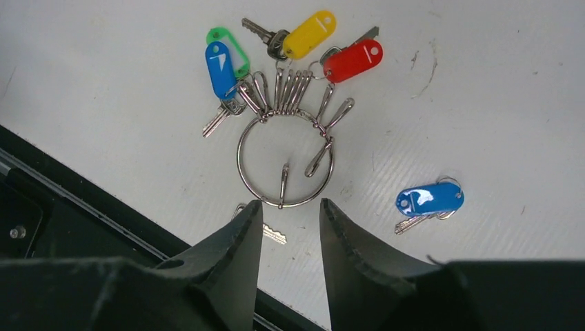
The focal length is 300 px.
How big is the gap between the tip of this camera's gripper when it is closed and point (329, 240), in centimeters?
4.9

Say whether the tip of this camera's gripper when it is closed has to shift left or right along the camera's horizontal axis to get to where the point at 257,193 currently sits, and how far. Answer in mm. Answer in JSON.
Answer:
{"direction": "left", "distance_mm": 29}

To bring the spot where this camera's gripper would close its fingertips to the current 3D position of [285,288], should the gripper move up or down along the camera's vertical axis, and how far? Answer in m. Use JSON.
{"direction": "down", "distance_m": 0.088}

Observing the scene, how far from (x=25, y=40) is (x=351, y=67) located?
0.33 m

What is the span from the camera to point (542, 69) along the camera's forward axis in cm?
21.4

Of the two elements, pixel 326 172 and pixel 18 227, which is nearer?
pixel 326 172

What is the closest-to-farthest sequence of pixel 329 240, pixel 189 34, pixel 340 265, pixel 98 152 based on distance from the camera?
1. pixel 340 265
2. pixel 329 240
3. pixel 189 34
4. pixel 98 152

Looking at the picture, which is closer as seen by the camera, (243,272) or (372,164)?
(243,272)

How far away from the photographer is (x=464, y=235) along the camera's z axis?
23.1 cm

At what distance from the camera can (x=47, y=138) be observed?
29.8cm

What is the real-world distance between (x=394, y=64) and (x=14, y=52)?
0.37 metres

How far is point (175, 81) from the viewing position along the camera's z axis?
0.27 metres

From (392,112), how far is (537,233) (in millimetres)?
141

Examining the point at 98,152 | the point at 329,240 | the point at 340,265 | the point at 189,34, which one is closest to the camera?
the point at 340,265

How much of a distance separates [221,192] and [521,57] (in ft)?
0.85

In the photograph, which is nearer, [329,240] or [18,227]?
[329,240]

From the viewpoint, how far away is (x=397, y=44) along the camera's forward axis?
0.761 feet

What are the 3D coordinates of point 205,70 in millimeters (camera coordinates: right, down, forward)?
(-78, -86, 263)

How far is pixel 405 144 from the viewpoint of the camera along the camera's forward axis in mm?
235

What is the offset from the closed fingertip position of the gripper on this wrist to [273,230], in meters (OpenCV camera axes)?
(-0.016, 0.037, 0.111)

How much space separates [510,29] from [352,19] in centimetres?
11.5

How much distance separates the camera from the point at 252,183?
0.26 m

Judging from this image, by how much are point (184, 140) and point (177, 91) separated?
0.04 metres

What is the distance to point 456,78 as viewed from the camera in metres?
0.23

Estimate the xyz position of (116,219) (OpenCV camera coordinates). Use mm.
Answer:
(-176, 52, 296)

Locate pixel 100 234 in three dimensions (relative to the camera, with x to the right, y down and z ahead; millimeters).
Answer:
(-195, 68, 299)

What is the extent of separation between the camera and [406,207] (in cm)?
23.5
